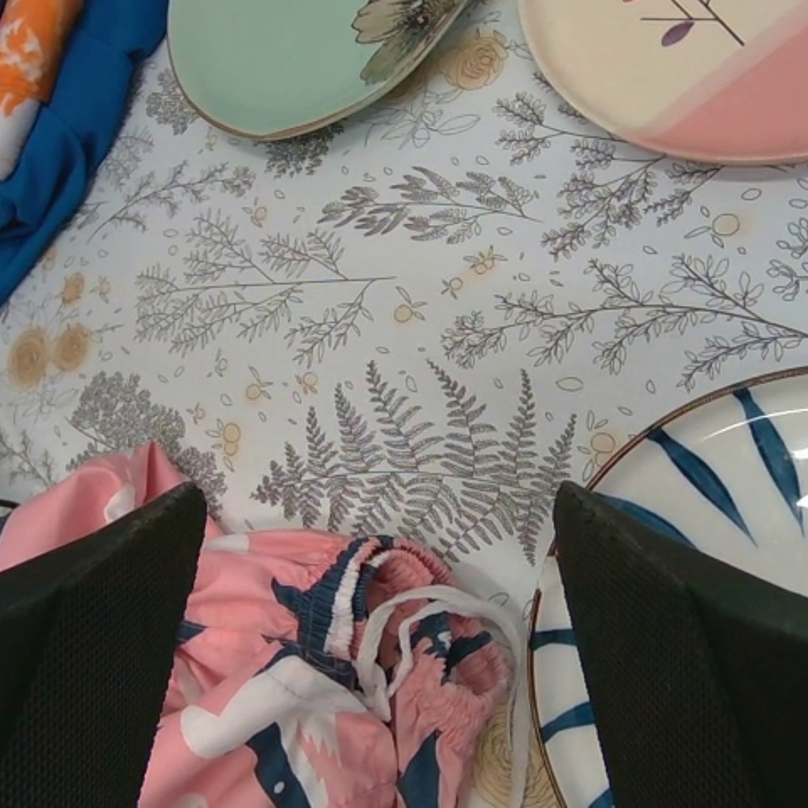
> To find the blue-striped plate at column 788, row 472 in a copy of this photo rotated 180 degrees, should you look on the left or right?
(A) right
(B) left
B
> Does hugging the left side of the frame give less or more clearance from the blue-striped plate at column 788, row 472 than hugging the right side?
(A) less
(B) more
B
